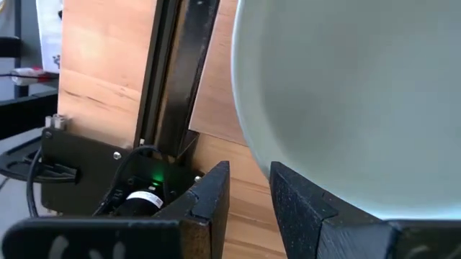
The TCP reaches the pale plate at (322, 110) after a tool-frame translation of 4.1 centimetres to the right, 2.1 centimetres up and 3.3 centimetres forward.
